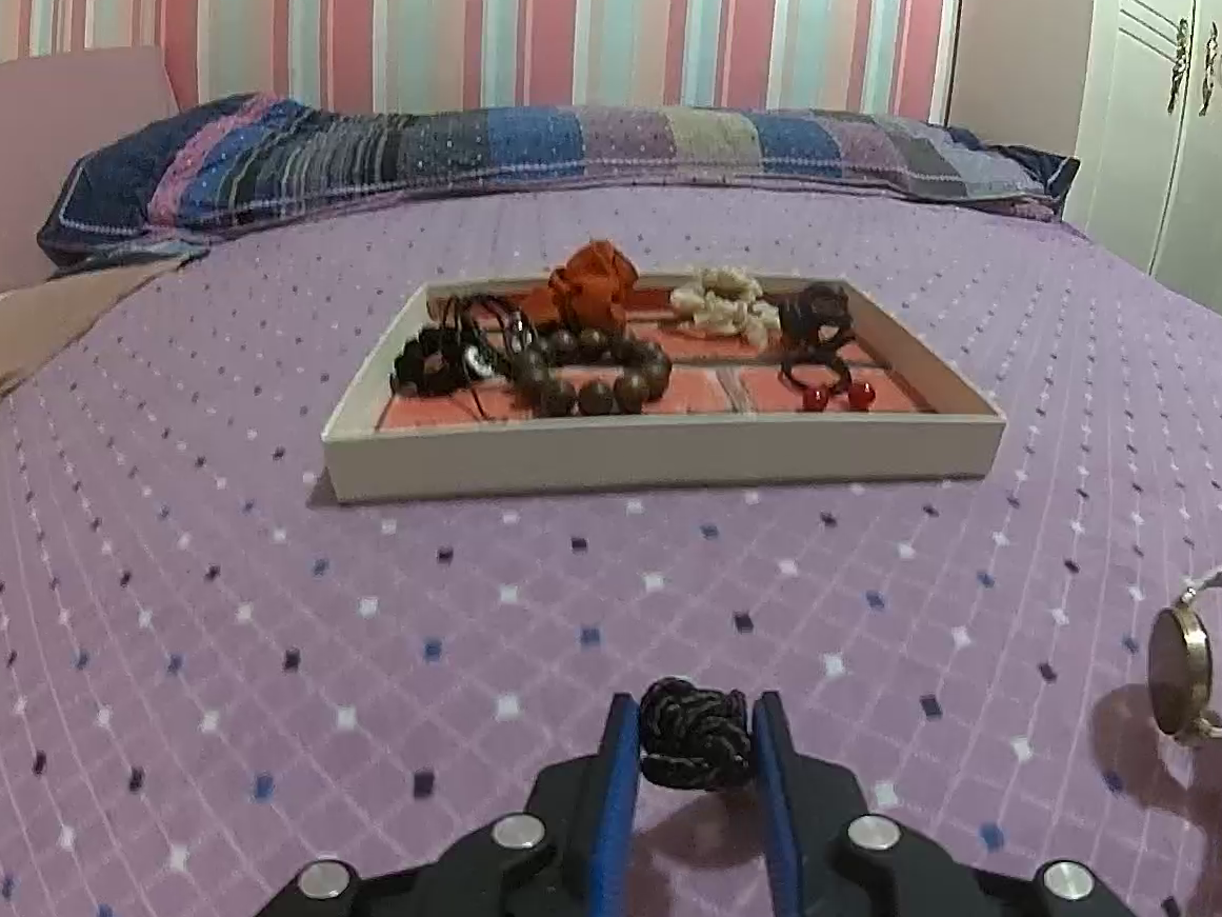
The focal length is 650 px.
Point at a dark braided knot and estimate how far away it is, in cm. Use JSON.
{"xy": [697, 732], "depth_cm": 11.6}
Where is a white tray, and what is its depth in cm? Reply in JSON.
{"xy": [660, 466], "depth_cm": 28.6}
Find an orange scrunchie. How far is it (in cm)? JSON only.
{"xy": [592, 277], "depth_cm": 39.1}
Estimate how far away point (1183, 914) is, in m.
0.134
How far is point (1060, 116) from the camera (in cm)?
115.2
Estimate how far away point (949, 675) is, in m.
0.213
